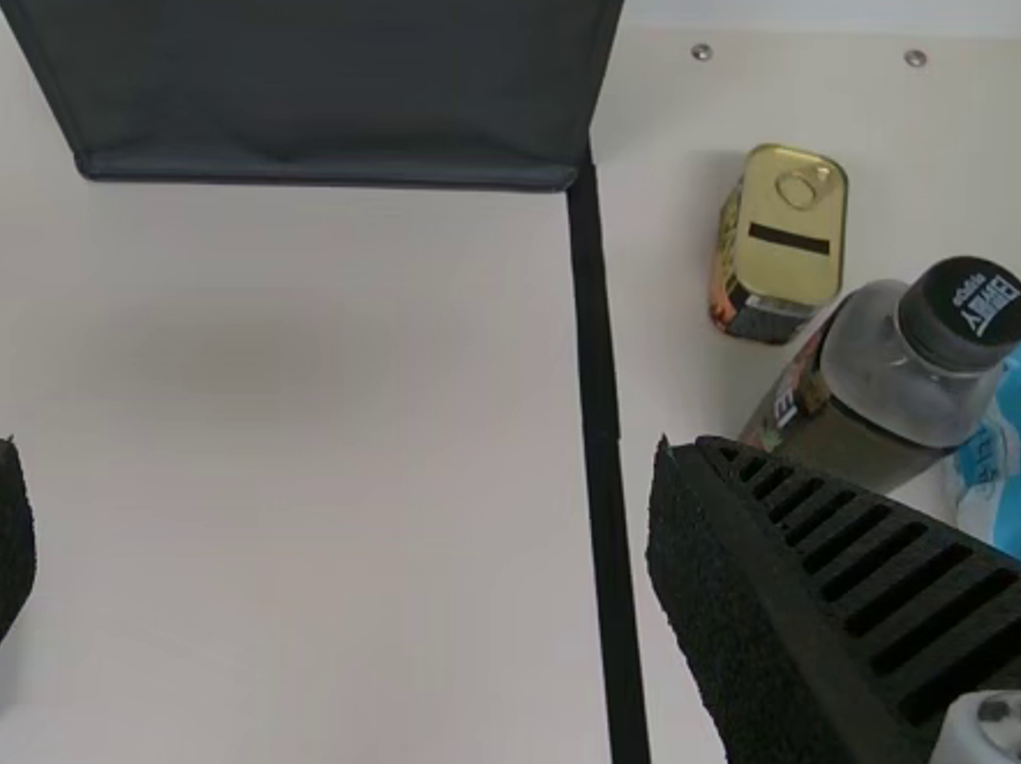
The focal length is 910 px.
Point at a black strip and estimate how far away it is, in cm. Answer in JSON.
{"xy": [585, 236], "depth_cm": 53.2}
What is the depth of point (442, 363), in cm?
49.5
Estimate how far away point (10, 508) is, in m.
0.11
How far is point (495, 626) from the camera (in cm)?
43.5
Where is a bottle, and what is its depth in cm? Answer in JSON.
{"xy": [890, 386], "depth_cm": 34.3}
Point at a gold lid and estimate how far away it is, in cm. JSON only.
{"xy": [791, 218], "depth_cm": 48.2}
